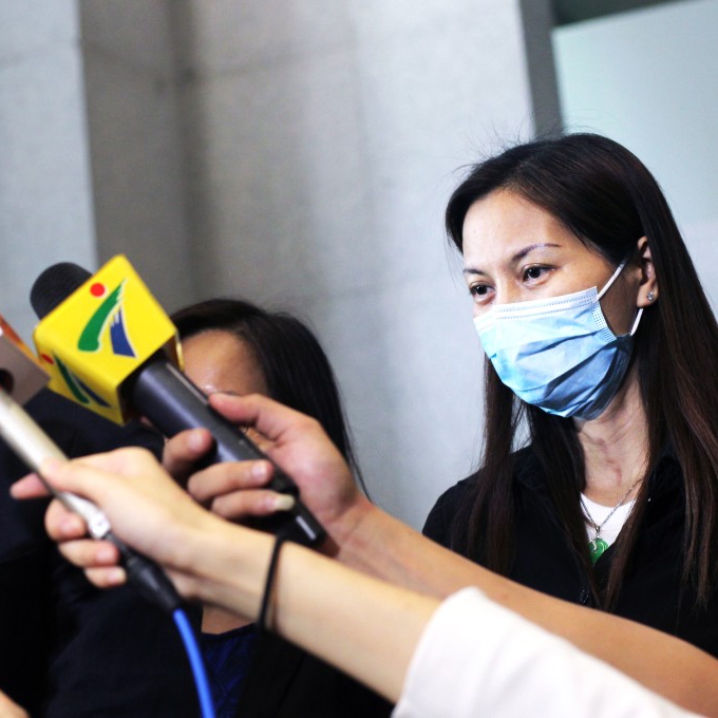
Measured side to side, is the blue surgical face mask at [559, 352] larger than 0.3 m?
no

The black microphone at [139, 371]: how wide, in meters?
0.057 m

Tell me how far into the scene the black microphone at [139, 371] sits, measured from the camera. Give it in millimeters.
1016 mm

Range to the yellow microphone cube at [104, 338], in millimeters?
1019 mm

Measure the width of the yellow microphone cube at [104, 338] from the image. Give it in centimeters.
7.0 cm

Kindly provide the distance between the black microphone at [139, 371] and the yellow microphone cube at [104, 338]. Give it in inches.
1.0 in

